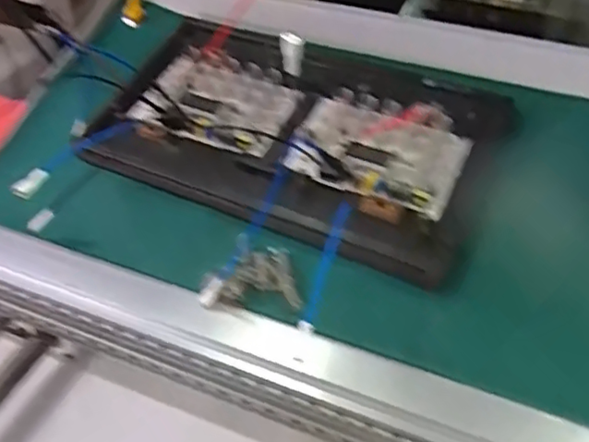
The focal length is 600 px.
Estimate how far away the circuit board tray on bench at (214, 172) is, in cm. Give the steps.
Opposite edges: (118, 95), (473, 227)
Physical size ~ 33.1 cm
Size in the image = sqrt((473 - 118)**2 + (227 - 95)**2) = 379 px
Distance from the camera = focal length * physical size / size in the image = 600 * 33.1 / 379 = 52.4 cm
